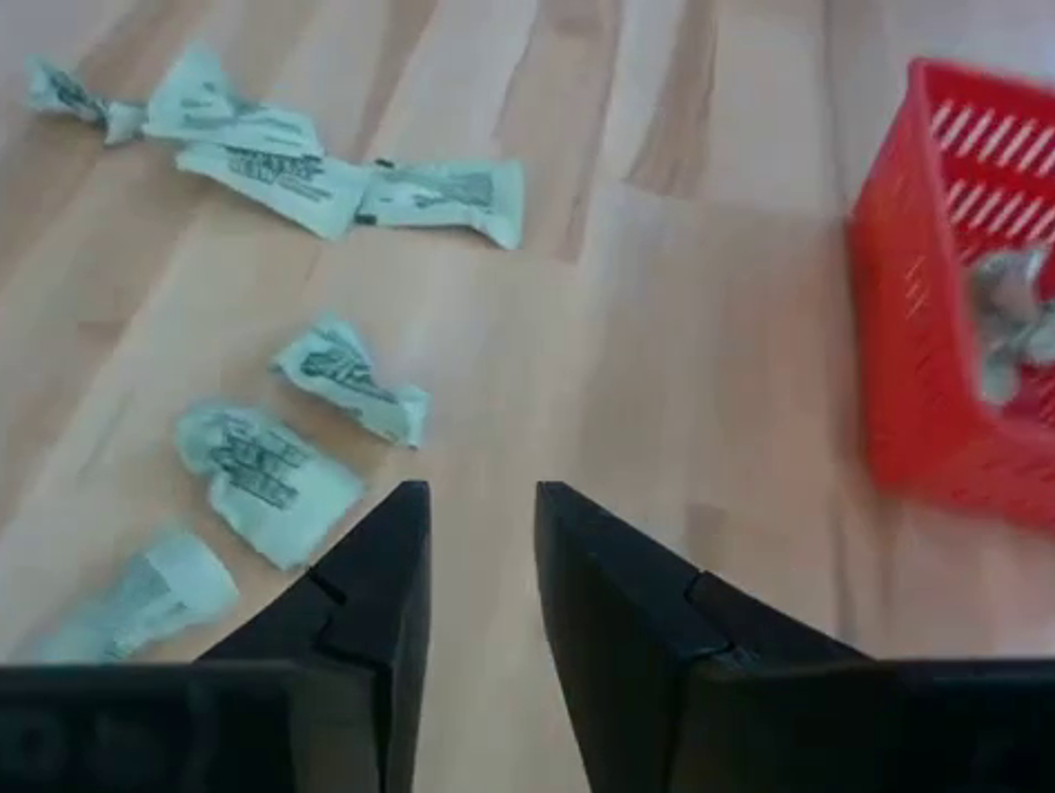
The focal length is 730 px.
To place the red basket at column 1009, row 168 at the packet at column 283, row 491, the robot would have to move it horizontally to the left in the image.
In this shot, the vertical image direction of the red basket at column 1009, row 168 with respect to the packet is up.
